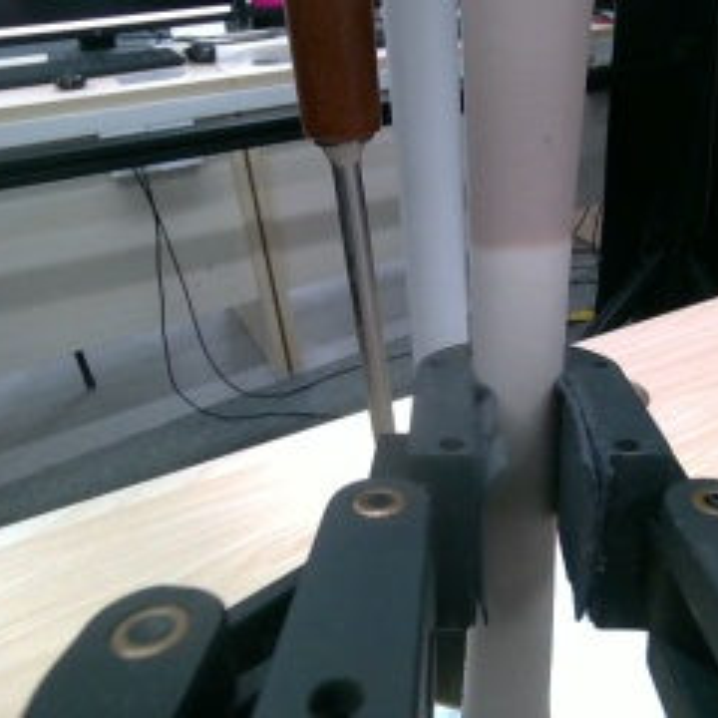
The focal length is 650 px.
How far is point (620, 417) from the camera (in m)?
0.084
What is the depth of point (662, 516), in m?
0.072
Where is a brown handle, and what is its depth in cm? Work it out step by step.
Location: (330, 115)
Edge pixels: (293, 73), (374, 67)
Span in the image = √((374 - 293)² + (73 - 67)²) = 81 px
Actual span ≈ 1.7 cm
Depth = focal length × actual span / span in the image = 650 × 1.7 / 81 = 13.6 cm
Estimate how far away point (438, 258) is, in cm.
19.4
